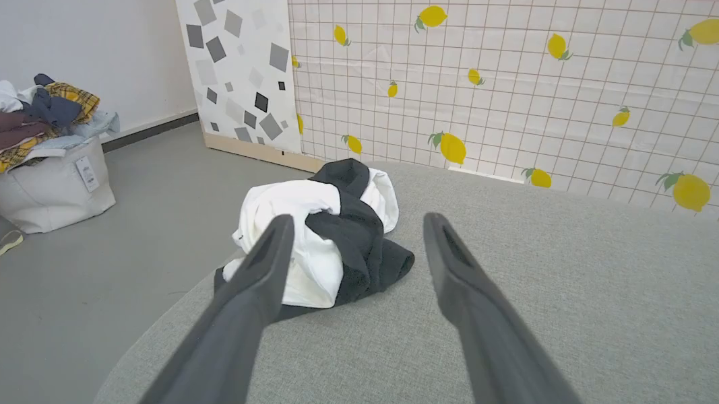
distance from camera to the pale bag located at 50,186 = 95 cm.
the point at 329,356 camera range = 25 cm.
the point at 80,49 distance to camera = 133 cm.
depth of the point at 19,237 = 99 cm.
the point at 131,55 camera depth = 152 cm.
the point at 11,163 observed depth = 84 cm.
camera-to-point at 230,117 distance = 139 cm.
